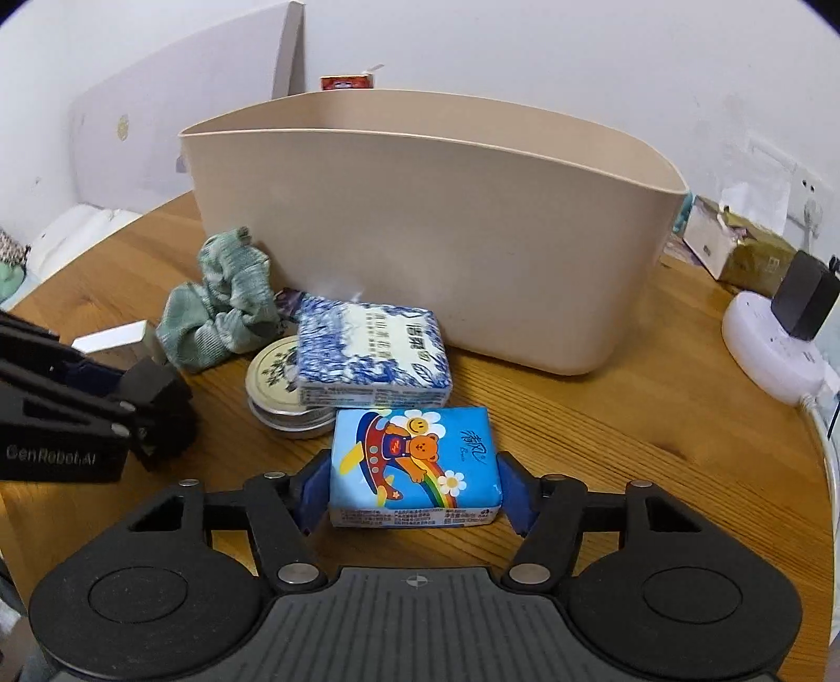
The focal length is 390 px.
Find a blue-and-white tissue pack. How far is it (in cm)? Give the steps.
Position in the image: (373, 351)
Edge pixels: (295, 350), (445, 348)
Size in pixels = sqrt((445 - 295)^2 + (350 - 348)^2) = 150 px
True size: about 6.5 cm
Distance = focal length * true size / size in pixels = 390 * 6.5 / 150 = 16.9 cm
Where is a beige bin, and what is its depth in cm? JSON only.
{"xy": [435, 262], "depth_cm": 17.3}
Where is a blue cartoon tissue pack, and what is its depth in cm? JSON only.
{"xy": [414, 466], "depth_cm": 14.5}
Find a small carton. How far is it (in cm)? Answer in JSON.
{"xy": [735, 252], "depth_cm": 29.0}
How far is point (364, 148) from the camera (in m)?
0.140
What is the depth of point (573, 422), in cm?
19.1
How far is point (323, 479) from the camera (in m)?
0.122
